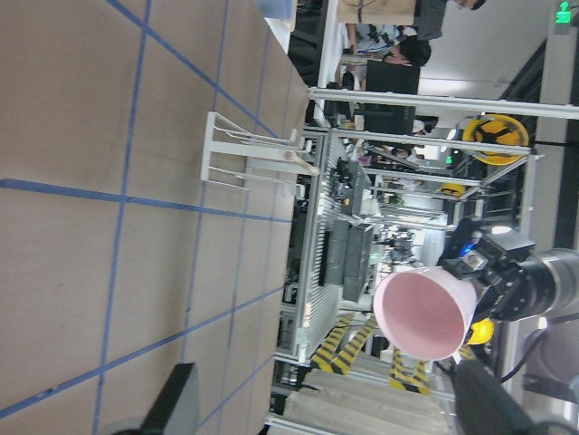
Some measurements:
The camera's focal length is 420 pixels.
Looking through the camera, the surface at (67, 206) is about 48.2 cm away.
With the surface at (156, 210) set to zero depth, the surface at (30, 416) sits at -18.9 cm.
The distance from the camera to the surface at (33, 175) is 43.3 cm.
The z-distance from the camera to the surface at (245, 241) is 107.0 cm.
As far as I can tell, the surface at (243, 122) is 94.6 cm from the camera.
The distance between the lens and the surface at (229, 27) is 81.3 cm.
